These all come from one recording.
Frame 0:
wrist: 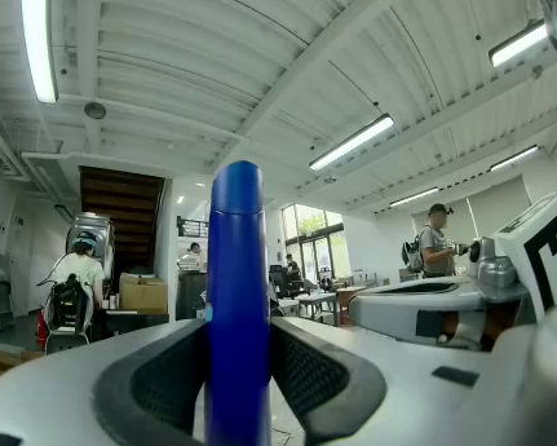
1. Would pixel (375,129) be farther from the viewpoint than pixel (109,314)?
Yes.
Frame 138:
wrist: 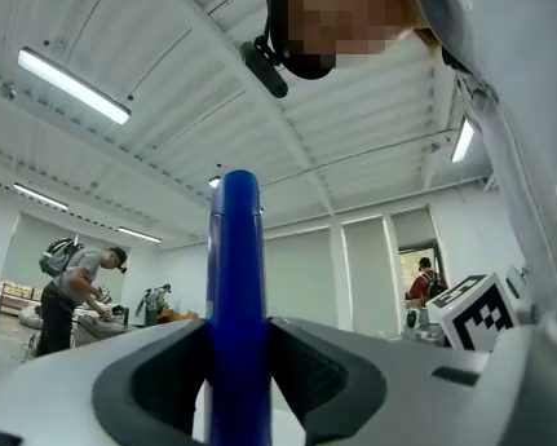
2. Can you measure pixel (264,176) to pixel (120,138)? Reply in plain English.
About 6.7 feet, straight-line.
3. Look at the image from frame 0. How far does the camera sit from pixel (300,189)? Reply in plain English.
Its depth is about 13.0 feet.
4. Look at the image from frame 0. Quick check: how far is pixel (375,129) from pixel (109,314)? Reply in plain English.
Estimated: 10.7 feet.
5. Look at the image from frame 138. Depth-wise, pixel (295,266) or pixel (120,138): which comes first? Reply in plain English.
It looks like pixel (120,138) is nearer.
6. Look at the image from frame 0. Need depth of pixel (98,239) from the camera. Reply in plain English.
About 5.7 feet from the camera.
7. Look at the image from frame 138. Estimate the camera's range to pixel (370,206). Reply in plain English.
Close to 12.1 feet.
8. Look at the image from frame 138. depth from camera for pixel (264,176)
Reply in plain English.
Looks like 9.4 feet.
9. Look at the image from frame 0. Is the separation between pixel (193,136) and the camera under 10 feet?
Yes.
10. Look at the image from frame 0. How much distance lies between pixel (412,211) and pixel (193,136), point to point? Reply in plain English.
I'd say 18.1 feet.
